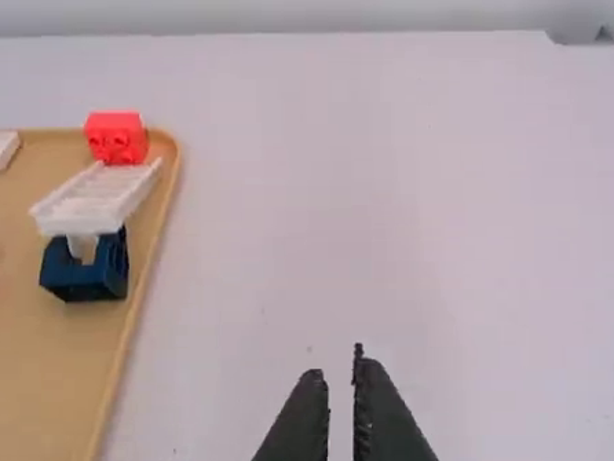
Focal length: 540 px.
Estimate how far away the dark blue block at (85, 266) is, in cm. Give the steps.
Actual size ~ 4.2 cm
Edge pixels: (41, 271), (128, 263)
Size in the image = sqrt((128 - 41)**2 + (271 - 263)**2) = 87 px
Distance = focal length * actual size / size in the image = 540 * 4.2 / 87 = 26.1 cm
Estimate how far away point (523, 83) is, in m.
0.453
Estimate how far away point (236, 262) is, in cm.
30.9
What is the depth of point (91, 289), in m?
0.273
